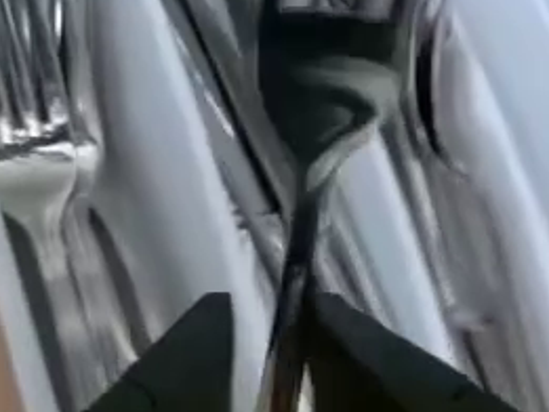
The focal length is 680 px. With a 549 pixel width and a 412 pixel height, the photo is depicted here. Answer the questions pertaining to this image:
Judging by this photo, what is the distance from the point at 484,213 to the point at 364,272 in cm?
5.8

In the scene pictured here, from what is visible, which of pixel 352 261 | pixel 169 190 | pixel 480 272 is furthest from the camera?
pixel 480 272

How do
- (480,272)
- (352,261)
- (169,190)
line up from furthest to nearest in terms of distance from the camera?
(480,272)
(352,261)
(169,190)

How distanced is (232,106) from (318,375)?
5.30 inches

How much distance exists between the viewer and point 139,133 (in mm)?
183

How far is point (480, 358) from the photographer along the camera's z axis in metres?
0.228

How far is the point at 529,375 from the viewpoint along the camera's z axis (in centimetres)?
23.7

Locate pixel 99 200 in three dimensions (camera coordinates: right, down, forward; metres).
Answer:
(-0.045, -0.001, 0.173)

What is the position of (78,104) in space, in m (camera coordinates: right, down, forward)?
(-0.052, -0.027, 0.176)

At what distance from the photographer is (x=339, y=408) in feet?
0.280

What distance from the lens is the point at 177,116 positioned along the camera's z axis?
0.583 feet

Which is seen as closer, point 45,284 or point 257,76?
point 45,284

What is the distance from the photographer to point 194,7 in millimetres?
229

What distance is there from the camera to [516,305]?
0.794 ft

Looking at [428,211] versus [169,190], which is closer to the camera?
[169,190]

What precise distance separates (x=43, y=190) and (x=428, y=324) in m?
0.116

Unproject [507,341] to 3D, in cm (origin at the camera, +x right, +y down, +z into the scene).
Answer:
(7.6, 4.5, 23.6)

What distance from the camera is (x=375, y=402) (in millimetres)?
74

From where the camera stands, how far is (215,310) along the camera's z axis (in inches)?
3.78

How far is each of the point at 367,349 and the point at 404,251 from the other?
12.7 centimetres

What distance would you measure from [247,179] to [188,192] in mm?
33

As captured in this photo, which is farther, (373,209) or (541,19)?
(541,19)
